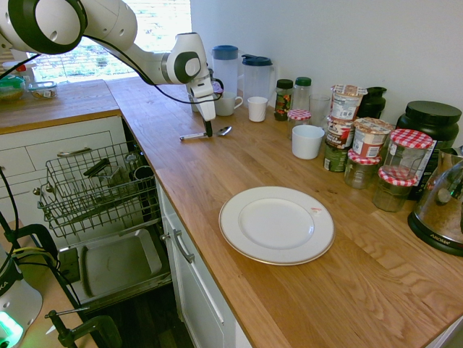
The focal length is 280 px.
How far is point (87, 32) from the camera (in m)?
0.558
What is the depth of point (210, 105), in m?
0.876
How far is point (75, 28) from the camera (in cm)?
45.4
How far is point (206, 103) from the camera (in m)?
0.871
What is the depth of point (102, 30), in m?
0.560
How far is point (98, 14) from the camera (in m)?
0.534
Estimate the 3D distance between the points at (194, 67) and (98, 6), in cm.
31.9
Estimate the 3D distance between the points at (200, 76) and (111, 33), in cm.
33.4
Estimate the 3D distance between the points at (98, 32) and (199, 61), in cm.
31.9
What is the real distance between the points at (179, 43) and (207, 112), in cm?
21.3
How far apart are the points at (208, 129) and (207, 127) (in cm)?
1.0
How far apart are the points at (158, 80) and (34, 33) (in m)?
0.417
